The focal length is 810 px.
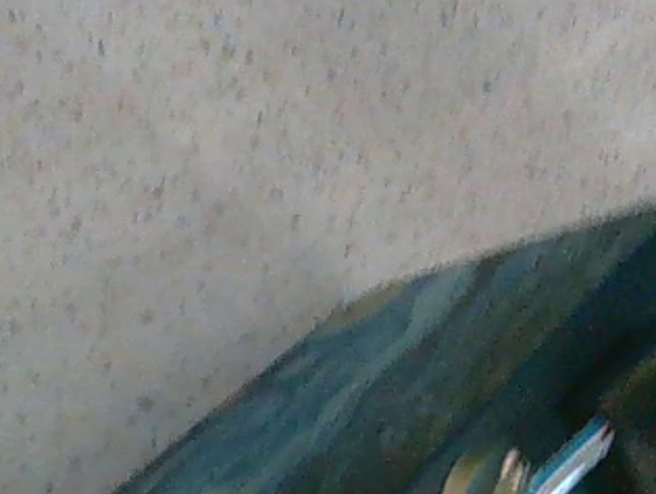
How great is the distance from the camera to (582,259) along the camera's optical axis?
0.18 m

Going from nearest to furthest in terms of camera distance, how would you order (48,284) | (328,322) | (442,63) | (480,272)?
(480,272) → (48,284) → (328,322) → (442,63)

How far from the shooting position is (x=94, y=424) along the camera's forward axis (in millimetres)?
229

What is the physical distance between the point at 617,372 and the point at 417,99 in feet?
0.62

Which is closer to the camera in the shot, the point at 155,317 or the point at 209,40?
the point at 155,317

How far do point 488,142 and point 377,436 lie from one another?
202 mm

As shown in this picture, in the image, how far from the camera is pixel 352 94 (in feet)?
1.00

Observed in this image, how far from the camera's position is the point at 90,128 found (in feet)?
0.82

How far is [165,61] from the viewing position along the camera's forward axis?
26.9cm

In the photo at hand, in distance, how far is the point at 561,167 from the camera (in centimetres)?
34.8

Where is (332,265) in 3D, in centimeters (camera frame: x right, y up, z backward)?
(0.1, -0.7, -28.2)

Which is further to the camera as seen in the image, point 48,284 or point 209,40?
point 209,40

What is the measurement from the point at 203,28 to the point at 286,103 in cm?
3.8

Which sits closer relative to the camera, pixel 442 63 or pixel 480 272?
pixel 480 272

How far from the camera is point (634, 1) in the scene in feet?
1.30

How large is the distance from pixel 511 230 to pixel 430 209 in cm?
3.8

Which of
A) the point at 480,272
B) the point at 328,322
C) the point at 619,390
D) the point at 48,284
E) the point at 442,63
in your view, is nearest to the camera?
the point at 619,390

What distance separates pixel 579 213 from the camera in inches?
13.66

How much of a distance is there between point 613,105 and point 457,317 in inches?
8.78

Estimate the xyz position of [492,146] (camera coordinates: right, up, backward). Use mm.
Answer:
(64, 39, -332)

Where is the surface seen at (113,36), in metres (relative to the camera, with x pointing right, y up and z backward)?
(-0.070, 0.068, -0.262)

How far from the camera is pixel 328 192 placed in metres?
0.29

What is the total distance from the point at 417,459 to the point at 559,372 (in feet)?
0.10
